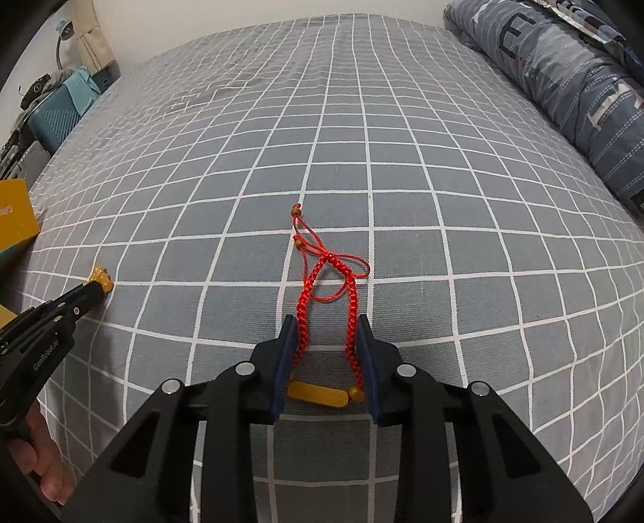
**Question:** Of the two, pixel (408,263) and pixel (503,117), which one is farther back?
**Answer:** Pixel (503,117).

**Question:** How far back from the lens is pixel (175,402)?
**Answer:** 2.1 inches.

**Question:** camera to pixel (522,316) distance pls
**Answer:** 4.7 inches.

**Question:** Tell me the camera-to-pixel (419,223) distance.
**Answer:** 6.2 inches.

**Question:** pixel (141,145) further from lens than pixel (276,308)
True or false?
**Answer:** True.

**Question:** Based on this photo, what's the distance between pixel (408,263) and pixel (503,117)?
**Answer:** 14.1 inches.

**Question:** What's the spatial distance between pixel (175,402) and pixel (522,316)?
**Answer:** 7.0 inches.

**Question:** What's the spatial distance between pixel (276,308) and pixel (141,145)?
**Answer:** 13.8 inches.

